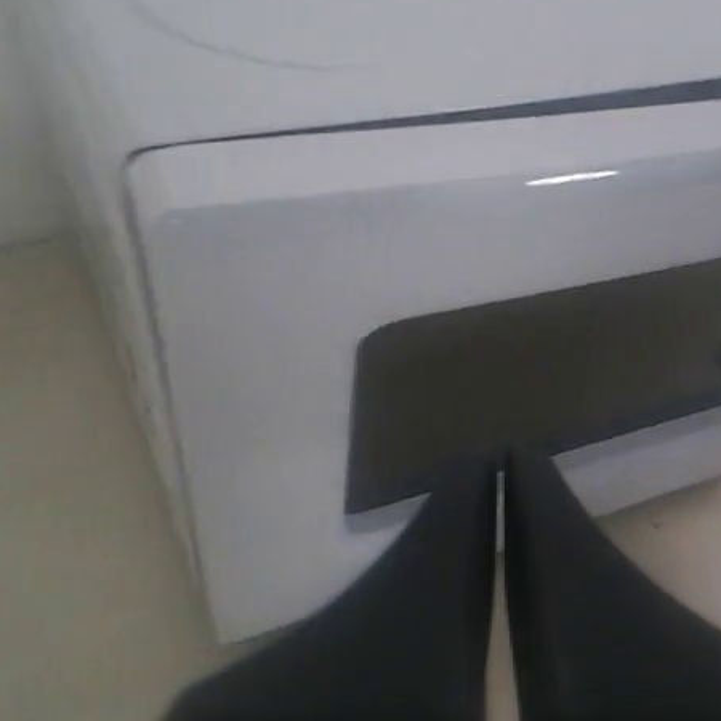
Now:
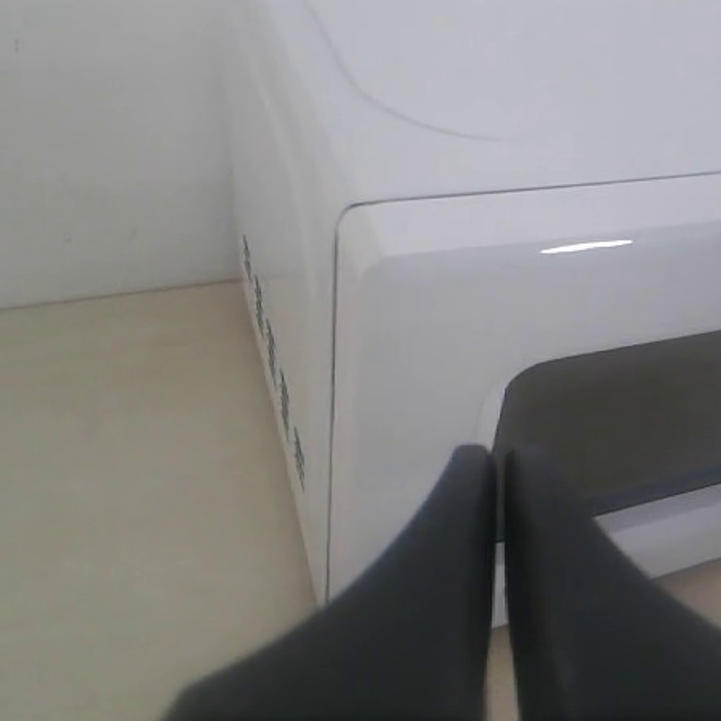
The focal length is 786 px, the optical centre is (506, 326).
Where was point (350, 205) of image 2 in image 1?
[135, 151]
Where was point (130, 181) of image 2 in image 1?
out of view
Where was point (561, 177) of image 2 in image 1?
[388, 109]
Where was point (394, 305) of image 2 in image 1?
[197, 264]
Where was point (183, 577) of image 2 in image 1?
[32, 564]
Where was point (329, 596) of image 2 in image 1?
[189, 573]
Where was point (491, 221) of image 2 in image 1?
[304, 163]
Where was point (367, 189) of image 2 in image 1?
[156, 131]
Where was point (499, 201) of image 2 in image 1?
[314, 139]
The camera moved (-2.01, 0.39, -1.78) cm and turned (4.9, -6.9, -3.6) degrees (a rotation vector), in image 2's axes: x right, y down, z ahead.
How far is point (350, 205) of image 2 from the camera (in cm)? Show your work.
Same point in image 1: (135, 151)
Lens distortion: small
With the camera's turn undone = (135, 151) rotated by (-4.9, 6.9, 3.6) degrees = (259, 208)
Parallax in x = 259 - 350 = -91 px
Pixels from centre = 259 - 506 = -247 px
Depth = (focal length * move right - pixels from centre * move ahead) / parallax = (786 * (-2.01) - (-247) * (-1.78)) / (-91) = (-1579.86 - 439.66) / (-91) = -2019.52 / (-91) = 22.2 cm
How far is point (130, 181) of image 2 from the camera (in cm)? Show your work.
Same point in image 1: out of view, so can't triangulate
Estimated depth: about 51.0 cm
